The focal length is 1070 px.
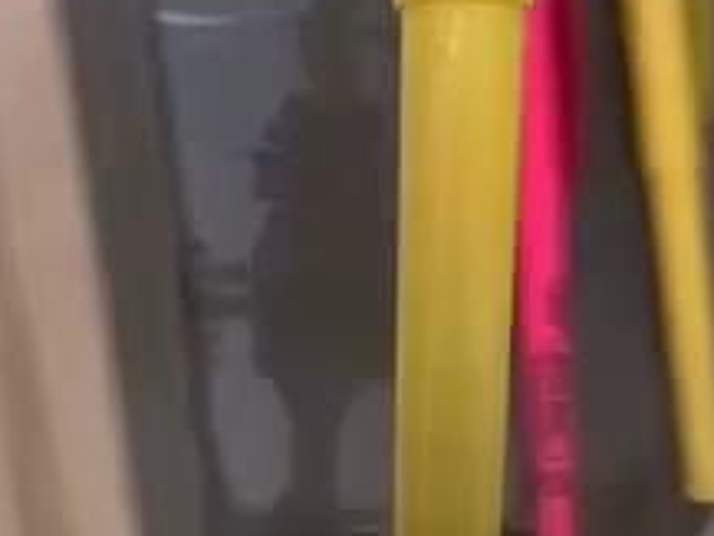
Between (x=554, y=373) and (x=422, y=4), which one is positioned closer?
(x=422, y=4)

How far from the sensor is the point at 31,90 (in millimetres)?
238

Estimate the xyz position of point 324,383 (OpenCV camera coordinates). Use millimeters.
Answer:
(-8, 27, 246)

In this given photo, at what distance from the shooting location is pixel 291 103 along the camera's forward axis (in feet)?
0.788

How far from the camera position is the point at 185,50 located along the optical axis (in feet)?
0.782

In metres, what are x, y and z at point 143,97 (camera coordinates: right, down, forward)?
(-0.047, -0.037, 0.239)

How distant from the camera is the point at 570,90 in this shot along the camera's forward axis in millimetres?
237

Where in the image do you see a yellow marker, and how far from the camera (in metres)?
(449, 294), 0.089 metres

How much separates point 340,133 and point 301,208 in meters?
0.019

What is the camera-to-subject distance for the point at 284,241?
243 mm

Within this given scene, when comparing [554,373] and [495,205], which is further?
[554,373]

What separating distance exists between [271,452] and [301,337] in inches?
1.10

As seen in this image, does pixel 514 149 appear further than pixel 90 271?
No

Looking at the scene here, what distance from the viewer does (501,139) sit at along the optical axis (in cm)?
9.0

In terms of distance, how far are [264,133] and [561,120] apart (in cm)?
6.4

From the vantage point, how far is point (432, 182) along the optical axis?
0.090 metres

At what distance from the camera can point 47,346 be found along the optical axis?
242mm

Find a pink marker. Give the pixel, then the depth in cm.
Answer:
(551,294), 23.6 cm

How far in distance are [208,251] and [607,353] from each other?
3.69 inches
